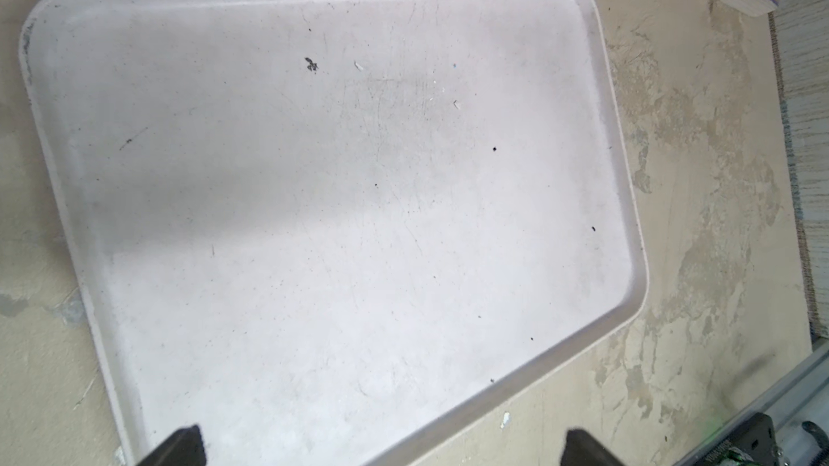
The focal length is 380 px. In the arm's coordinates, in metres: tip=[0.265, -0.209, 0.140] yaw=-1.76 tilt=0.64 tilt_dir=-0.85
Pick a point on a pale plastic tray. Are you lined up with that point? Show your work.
Pale plastic tray: pixel (331, 220)
Where the gripper would land if it went straight down: (281, 303)
Gap right in the picture ≈ 0.029 m
Gap up in the picture ≈ 0.041 m
Picture right, in the arm's axes = (cos(yaw), sin(yaw)) = (cos(-1.76), sin(-1.76)) = (-0.188, -0.982)
Picture up, in the arm's axes = (-sin(yaw), cos(yaw)) = (0.982, -0.188)
Move = gap right × picture right + gap up × picture up = 0.029 × (-0.188, -0.982) + 0.041 × (0.982, -0.188) = (0.035, -0.036) m
Target = tip + move = (0.265, -0.209) + (0.035, -0.036) = (0.300, -0.245) m
Length of the move = √(0.035² + (-0.036)²) = 0.050 m
Lined up (within 0.02 m)? 0.050 ≥ 0.02, so no
